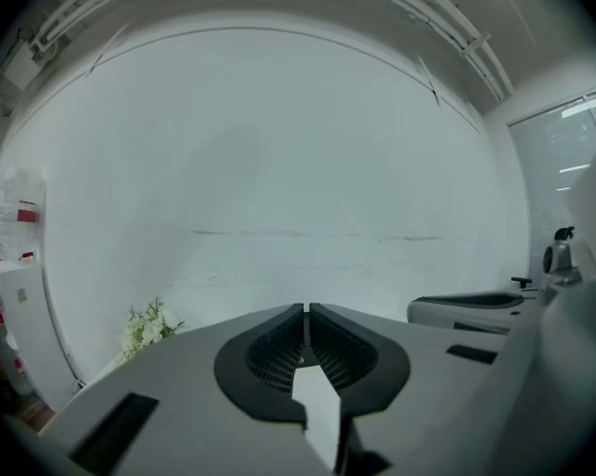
Point column 315, row 207 lies at roughly 460 mm from the camera.
From the viewpoint of this photo, point column 393, row 317 is 519 mm away.
Depth-wise, point column 389, row 119 exceeds point column 247, row 279 by 95 mm.
Straight-line distance, point column 199, row 251 to point column 389, row 119: 895 mm.
The z-distance from the camera to point column 382, row 274 is 507 mm.
The depth of point column 315, row 232 is 461 mm.
